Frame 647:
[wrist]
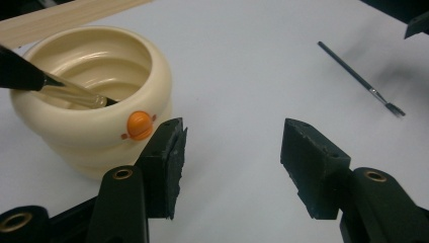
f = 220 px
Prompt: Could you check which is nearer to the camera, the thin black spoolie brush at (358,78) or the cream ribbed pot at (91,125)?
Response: The cream ribbed pot

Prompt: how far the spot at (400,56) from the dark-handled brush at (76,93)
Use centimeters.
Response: 50.1 cm

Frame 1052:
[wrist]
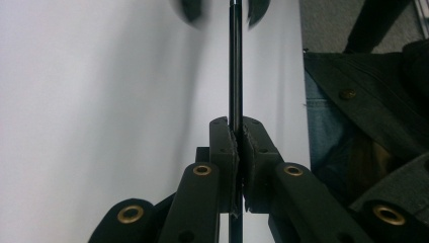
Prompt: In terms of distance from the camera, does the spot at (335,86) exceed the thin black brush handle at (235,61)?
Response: Yes

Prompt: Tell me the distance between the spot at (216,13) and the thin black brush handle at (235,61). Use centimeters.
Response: 16.1 cm

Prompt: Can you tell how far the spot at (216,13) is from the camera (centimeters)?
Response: 23.5 cm

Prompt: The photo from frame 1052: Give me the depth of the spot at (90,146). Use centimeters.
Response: 18.5 cm

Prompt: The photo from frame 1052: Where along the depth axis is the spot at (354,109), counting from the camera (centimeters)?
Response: 26.3 cm

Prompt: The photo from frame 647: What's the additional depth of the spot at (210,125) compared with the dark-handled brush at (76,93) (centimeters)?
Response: 10.7 cm

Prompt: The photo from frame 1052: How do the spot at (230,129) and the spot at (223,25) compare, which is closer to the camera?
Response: The spot at (230,129)

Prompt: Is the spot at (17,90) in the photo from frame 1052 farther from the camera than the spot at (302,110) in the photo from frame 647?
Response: No

